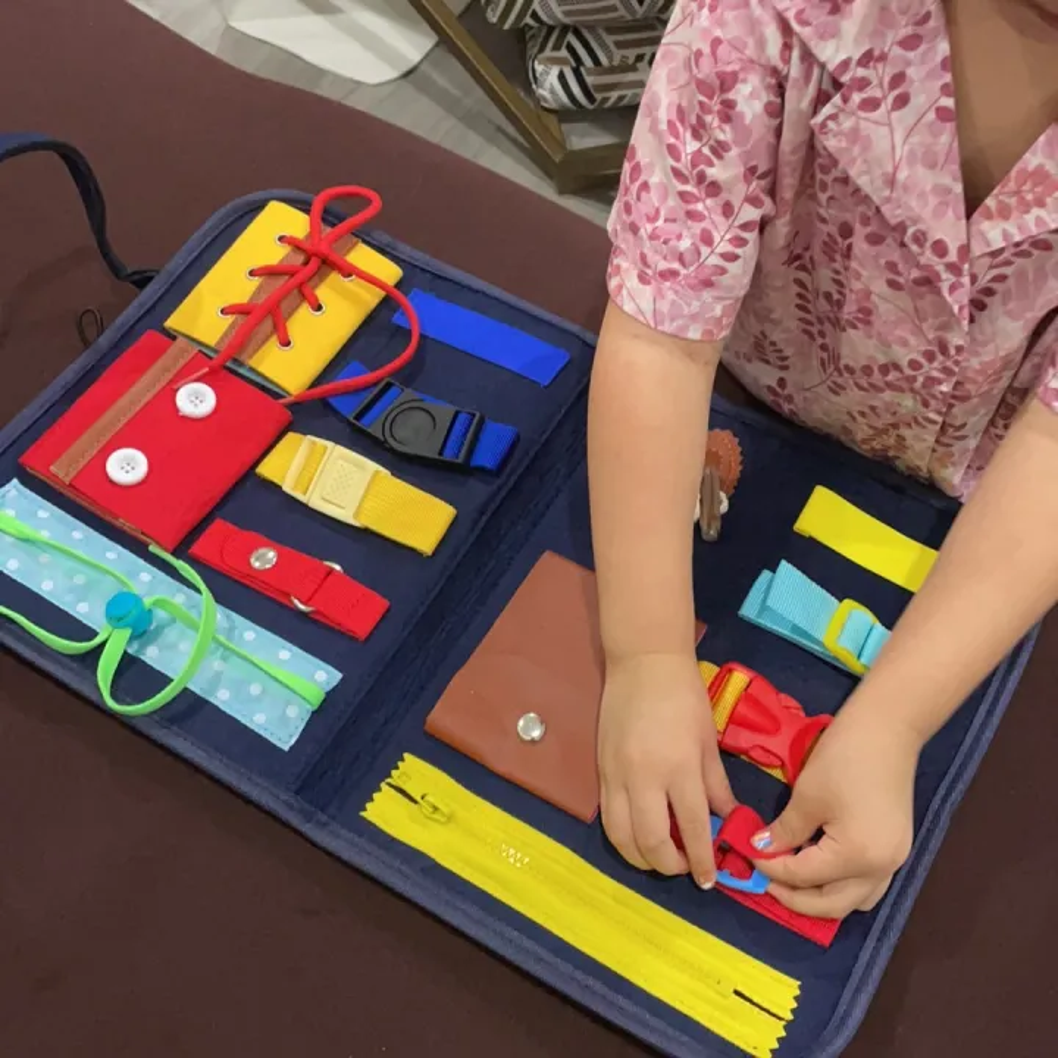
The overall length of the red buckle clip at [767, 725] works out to 56 millimetres.
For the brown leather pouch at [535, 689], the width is 108 millimetres.
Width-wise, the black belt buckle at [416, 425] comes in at 29 millimetres.
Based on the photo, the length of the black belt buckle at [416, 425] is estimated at 60 millimetres.
